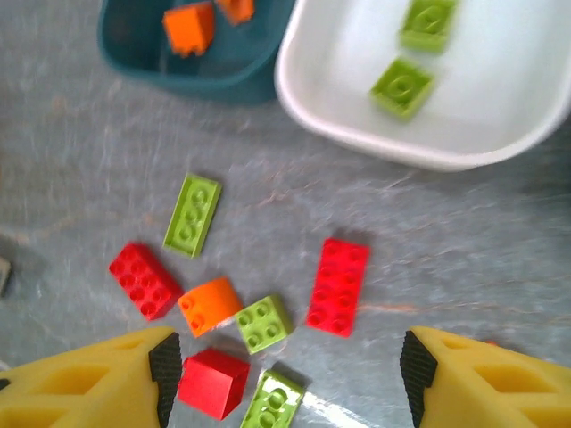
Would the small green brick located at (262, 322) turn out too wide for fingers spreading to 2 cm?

yes

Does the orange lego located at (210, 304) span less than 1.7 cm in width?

no

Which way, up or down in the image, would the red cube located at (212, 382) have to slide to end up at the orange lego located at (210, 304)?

up

